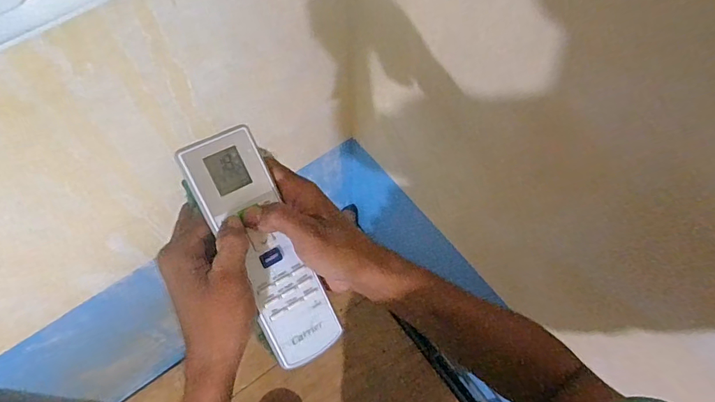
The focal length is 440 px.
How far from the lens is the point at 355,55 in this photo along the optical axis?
0.829m

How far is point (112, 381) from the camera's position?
1.211 m

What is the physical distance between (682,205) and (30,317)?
108.7cm

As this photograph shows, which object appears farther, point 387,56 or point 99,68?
point 387,56

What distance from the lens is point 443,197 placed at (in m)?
0.890

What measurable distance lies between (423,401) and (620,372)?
86.7 centimetres

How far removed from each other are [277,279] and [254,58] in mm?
491

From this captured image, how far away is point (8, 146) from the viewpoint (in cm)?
57.3

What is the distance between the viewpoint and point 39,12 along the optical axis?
0.380 meters

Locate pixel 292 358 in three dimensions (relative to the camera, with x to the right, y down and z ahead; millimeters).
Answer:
(-51, 123, 345)

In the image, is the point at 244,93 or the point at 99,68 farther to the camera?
the point at 244,93

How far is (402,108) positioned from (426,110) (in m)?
0.068

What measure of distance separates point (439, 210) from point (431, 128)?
8.17 inches

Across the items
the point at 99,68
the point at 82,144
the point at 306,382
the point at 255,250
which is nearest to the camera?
the point at 255,250

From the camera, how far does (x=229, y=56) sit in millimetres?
683

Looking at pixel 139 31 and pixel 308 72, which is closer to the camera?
pixel 139 31

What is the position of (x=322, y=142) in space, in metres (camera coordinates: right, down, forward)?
(-0.081, -0.134, 1.009)

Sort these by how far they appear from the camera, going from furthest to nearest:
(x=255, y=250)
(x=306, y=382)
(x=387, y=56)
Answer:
1. (x=306, y=382)
2. (x=387, y=56)
3. (x=255, y=250)

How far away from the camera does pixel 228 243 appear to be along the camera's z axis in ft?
0.990

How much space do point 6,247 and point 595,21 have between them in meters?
0.884

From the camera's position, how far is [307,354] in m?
0.351

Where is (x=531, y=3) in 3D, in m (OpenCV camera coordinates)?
(0.187, -0.214, 0.474)

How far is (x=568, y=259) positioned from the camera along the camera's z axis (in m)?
0.675
